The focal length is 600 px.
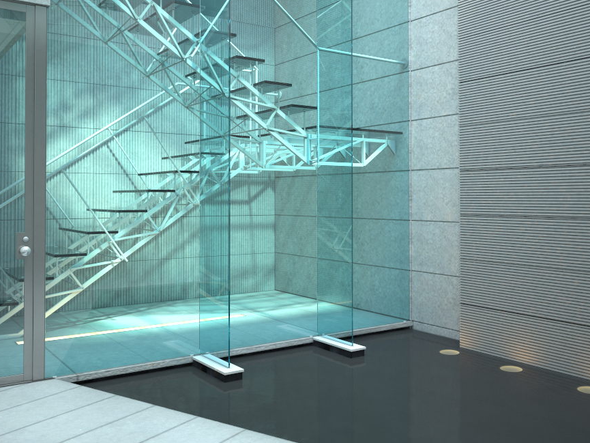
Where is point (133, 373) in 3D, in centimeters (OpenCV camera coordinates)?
(-96, 90, 362)

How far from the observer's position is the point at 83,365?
344 centimetres

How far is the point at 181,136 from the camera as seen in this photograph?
3734 mm

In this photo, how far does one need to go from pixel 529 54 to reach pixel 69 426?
3344mm

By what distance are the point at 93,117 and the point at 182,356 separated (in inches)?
61.3

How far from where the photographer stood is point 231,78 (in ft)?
12.9

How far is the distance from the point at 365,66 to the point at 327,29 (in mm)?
517

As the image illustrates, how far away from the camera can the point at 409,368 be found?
381cm

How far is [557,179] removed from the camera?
3701mm

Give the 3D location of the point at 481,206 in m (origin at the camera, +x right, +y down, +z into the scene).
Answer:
(1.27, -0.10, 4.15)

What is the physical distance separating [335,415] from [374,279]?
1.85m

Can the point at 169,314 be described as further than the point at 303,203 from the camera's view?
No

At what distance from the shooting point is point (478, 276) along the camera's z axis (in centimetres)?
420

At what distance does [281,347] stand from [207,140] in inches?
60.5

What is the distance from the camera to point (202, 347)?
382cm

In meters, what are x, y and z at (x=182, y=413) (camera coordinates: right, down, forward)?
(-0.52, 0.88, 2.81)

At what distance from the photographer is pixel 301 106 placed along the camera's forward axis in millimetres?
4266

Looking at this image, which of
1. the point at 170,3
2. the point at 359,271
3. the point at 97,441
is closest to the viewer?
the point at 97,441

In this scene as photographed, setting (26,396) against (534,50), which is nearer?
(26,396)

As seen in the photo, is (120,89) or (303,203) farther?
(303,203)

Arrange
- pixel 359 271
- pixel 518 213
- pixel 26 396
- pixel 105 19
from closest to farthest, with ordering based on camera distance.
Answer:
pixel 26 396
pixel 105 19
pixel 518 213
pixel 359 271

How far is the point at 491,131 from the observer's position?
4.07 m

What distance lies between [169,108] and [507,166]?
7.25 feet
